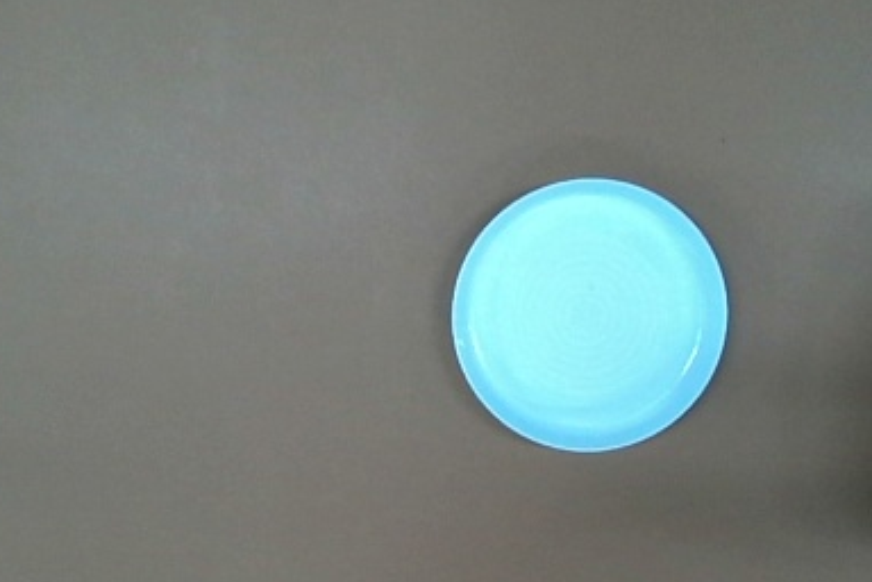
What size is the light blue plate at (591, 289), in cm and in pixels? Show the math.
Physical size: about 18.7 cm
Edges: (453, 316), (727, 316)
Size in the image = 727 - 453 = 274 px
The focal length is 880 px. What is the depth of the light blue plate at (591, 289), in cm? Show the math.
Depth = focal length * physical size / size in the image = 880 * 18.7 / 274 = 60.1 cm
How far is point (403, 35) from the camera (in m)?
0.599
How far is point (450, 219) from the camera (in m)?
0.615
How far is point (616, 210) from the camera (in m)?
0.595
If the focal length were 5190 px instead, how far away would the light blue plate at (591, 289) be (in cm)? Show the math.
Depth = focal length * physical size / size in the image = 5190 * 18.7 / 274 = 354.2 cm
